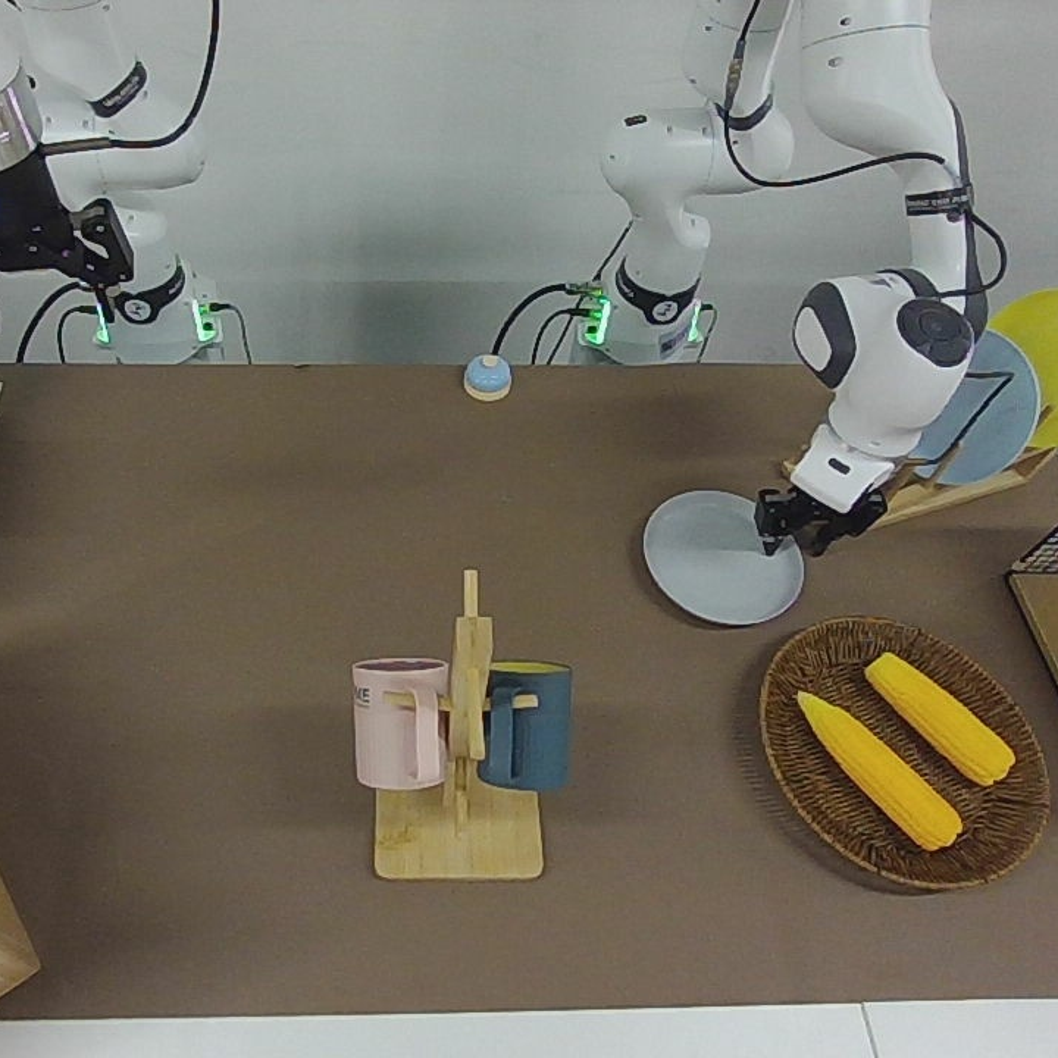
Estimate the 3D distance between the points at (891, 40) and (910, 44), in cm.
1.9
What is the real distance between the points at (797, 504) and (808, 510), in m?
0.02
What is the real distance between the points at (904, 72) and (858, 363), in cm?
25.5
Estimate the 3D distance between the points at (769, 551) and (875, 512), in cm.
12.2
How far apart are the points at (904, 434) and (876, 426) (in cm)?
2.9
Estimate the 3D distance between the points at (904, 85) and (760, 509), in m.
0.43
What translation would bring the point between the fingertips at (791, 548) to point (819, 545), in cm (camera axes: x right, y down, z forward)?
2.9, -0.4, -1.1
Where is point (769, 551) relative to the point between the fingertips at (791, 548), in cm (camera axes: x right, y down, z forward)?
-3.3, 0.3, -1.5
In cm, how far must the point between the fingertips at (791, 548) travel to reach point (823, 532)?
4.1
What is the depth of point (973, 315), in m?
0.87
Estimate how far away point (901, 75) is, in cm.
79.9
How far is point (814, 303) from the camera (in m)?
0.88
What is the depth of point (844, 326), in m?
0.85
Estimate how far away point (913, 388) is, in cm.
80.3
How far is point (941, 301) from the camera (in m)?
0.80
